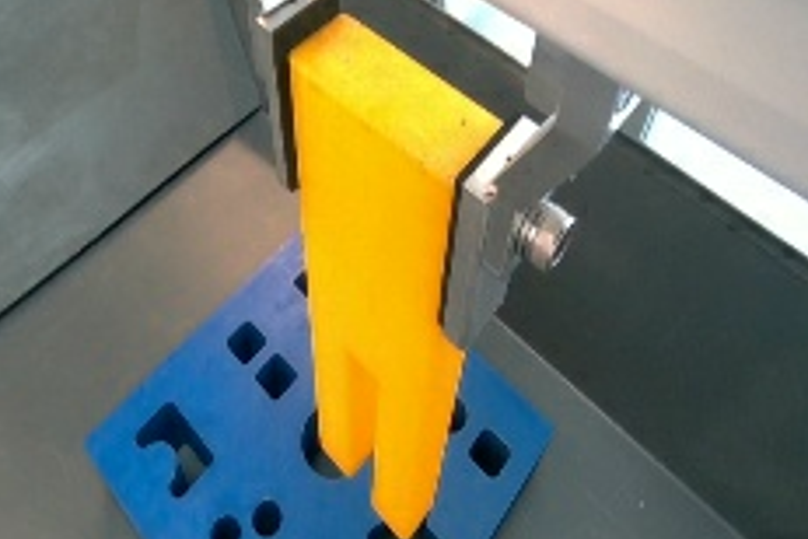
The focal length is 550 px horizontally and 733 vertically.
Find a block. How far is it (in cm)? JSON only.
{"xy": [379, 285], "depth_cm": 14.7}
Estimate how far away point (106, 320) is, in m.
0.466
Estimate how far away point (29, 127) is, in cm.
47.7
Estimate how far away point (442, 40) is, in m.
0.434
